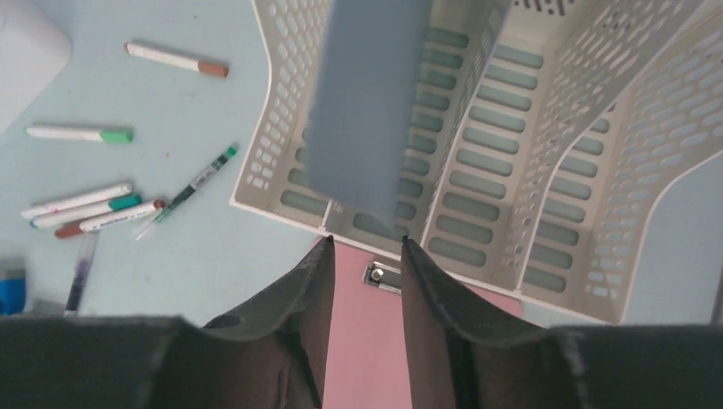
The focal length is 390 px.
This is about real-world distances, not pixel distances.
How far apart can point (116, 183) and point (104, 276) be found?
10.2 centimetres

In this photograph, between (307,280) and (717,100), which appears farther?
(717,100)

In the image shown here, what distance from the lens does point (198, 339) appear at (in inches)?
1.40

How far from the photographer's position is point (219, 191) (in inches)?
16.47

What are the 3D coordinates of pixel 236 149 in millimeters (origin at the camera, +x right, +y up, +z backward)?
(-134, 59, -420)

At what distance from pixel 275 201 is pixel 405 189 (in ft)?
0.441

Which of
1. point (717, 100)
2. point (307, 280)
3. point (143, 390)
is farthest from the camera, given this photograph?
point (717, 100)

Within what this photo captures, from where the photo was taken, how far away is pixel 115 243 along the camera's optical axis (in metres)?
0.425

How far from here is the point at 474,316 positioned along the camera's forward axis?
76 mm

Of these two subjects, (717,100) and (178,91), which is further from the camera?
(178,91)

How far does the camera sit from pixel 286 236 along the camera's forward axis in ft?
1.333

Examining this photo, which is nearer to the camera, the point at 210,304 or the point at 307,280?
the point at 307,280

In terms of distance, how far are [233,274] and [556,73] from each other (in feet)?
1.265

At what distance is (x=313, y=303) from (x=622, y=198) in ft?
1.144

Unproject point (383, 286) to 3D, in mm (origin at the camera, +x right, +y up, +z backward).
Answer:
(23, -82, -388)

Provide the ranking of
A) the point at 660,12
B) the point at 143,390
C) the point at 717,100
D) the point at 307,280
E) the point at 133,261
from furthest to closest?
1. the point at 133,261
2. the point at 717,100
3. the point at 660,12
4. the point at 307,280
5. the point at 143,390

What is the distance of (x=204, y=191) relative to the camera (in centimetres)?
42.0

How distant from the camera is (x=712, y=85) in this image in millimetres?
267

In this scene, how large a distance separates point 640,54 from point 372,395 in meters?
0.356

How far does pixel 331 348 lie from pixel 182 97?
31.7 cm

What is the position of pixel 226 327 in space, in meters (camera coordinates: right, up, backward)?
(-0.024, -0.022, -0.070)

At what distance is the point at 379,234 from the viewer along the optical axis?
39.1 centimetres

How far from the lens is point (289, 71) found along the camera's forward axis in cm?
34.9
